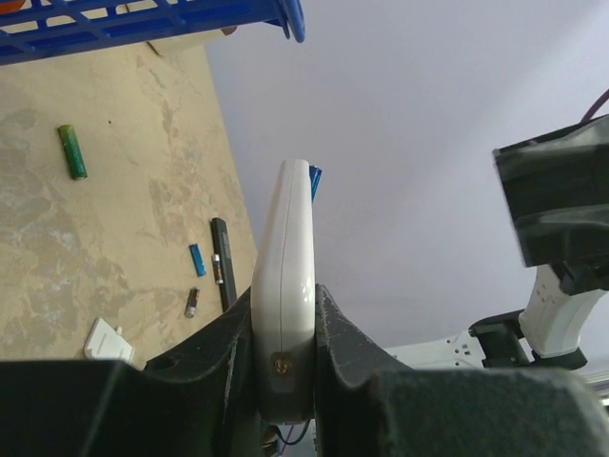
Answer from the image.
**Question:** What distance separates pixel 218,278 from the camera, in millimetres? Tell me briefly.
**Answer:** About 534 mm from the camera.

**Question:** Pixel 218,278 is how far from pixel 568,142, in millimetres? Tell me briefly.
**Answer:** Roughly 447 mm.

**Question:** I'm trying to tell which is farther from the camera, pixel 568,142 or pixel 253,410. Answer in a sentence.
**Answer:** Pixel 568,142 is deeper.

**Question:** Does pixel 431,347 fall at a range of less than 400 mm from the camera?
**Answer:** nope

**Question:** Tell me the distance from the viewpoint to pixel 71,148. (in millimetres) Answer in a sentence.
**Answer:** I'd say 292 mm.

